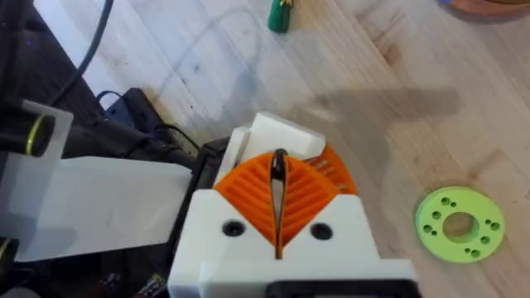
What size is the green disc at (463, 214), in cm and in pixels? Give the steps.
True span ≈ 8.7 cm
Edges: (442, 258), (476, 191)
Span in pixels = √((476 − 442)² + (258 − 191)²) = 75 px
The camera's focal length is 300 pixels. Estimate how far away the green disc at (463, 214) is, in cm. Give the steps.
Distance = focal length × true span ÷ span in pixels = 300 × 8.7 ÷ 75 = 34.8 cm
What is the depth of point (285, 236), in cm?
11.7
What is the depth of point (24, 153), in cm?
12.3
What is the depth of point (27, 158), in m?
0.136
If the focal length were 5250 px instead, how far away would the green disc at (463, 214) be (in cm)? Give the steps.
Distance = focal length × true span ÷ span in pixels = 5250 × 8.7 ÷ 75 = 609.0 cm
